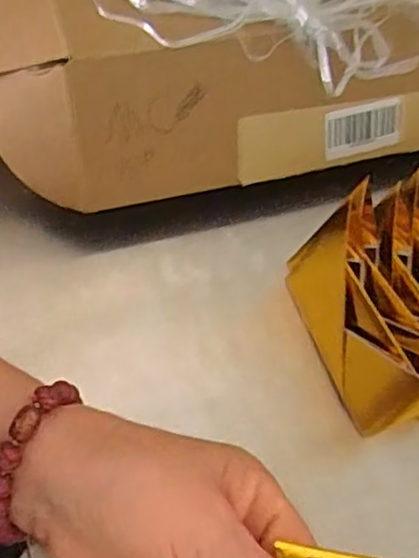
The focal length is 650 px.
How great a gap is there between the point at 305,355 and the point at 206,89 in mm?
151

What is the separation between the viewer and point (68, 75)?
0.315 meters

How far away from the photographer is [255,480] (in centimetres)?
26.9

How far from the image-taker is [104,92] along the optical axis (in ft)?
1.057

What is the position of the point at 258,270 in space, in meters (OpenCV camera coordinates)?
(0.027, -0.006, 0.376)

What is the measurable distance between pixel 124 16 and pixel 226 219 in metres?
0.142

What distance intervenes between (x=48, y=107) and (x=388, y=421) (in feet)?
0.763

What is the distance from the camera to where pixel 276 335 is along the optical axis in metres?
0.362

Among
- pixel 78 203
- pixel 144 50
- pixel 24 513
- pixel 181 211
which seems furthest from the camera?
pixel 181 211

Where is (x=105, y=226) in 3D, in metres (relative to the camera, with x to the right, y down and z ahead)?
(-0.062, -0.032, 0.381)

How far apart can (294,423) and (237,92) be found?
6.93 inches

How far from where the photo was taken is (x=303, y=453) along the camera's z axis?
1.119 feet

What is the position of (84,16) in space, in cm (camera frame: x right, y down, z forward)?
(-6.4, -13.6, 32.0)

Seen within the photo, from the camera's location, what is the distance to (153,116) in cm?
33.8

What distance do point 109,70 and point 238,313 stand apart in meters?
0.147

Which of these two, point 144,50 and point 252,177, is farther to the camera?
point 252,177

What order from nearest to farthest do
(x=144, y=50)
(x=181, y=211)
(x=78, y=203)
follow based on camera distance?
1. (x=144, y=50)
2. (x=78, y=203)
3. (x=181, y=211)

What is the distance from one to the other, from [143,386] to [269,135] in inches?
6.12

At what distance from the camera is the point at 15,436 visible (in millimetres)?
240

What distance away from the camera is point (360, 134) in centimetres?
39.2

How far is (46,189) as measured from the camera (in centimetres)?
35.1

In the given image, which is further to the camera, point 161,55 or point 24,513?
point 161,55
